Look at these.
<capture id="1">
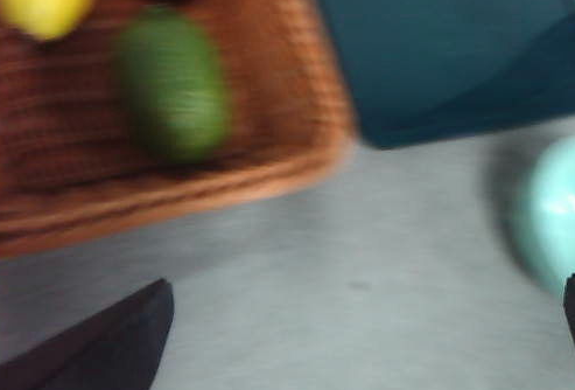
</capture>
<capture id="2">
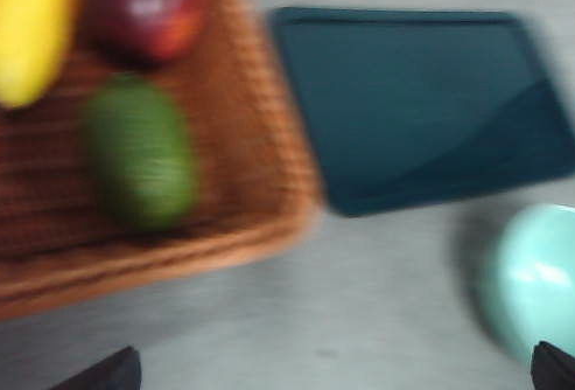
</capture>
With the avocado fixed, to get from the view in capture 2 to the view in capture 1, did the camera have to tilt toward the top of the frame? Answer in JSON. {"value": "no"}
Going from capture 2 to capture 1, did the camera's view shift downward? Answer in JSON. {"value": "yes"}
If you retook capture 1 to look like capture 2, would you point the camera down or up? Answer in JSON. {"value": "up"}
